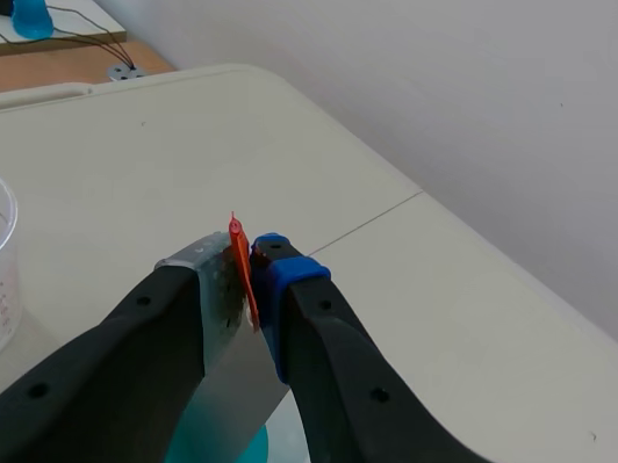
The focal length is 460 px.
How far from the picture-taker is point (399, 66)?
23.04 inches

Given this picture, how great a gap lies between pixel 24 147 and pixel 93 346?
1.139 feet

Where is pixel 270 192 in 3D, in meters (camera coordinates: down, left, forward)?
(-0.035, 0.034, 0.399)

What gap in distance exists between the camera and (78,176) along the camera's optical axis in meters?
0.349

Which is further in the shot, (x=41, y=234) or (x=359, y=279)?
(x=359, y=279)

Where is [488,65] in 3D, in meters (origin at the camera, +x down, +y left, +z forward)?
(-0.185, -0.199, 0.513)

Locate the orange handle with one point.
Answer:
(237, 236)

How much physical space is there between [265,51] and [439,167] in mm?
343

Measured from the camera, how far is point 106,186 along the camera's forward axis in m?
0.351

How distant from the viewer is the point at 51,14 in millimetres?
907

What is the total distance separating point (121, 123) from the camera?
1.332ft

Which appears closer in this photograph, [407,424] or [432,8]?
[407,424]

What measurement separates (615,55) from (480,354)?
0.318 meters

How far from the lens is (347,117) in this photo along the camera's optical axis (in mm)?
666

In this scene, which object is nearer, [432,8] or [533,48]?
[533,48]

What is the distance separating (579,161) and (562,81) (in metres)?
0.085

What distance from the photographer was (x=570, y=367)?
0.356m

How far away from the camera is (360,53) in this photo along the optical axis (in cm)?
61.5
